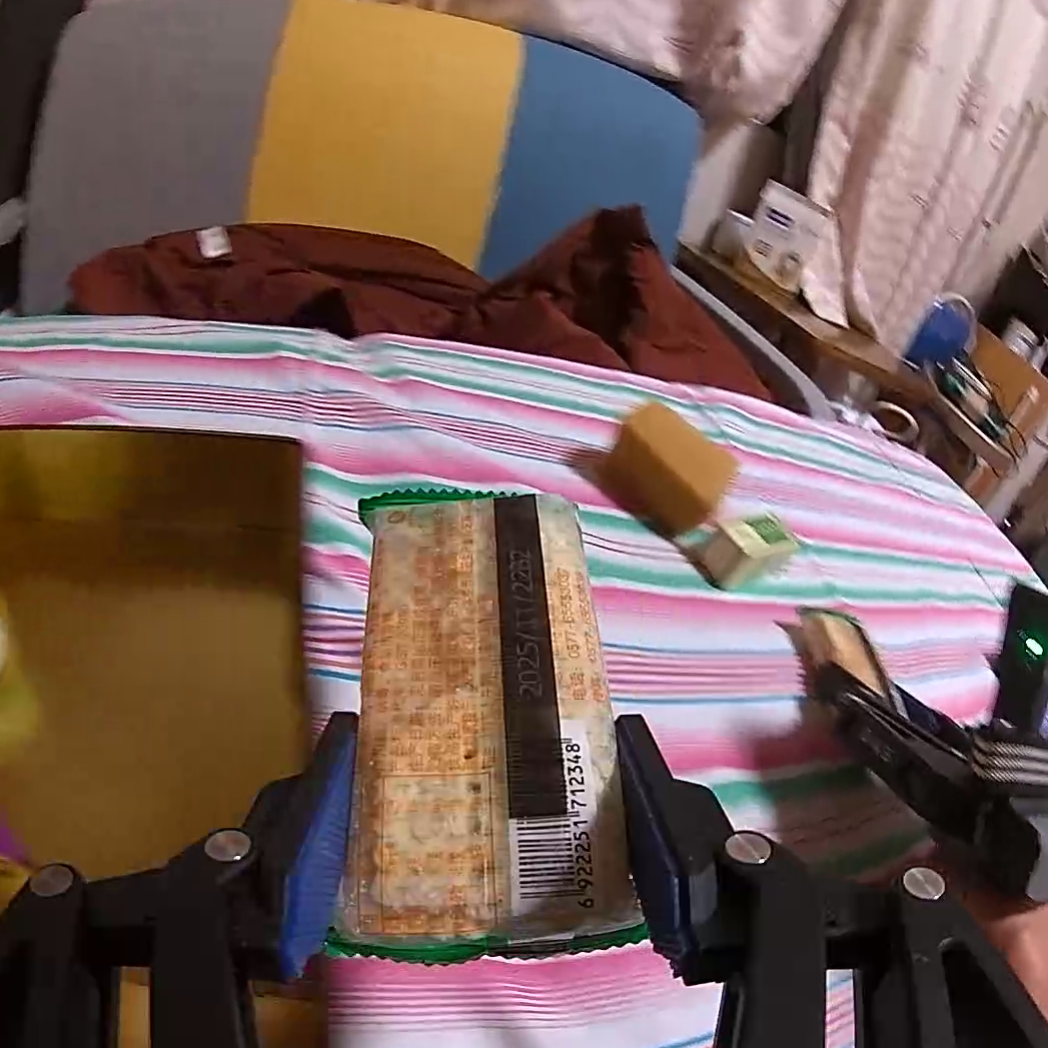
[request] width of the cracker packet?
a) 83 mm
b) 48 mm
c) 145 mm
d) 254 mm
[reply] b
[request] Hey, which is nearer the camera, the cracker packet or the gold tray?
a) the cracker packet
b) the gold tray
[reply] a
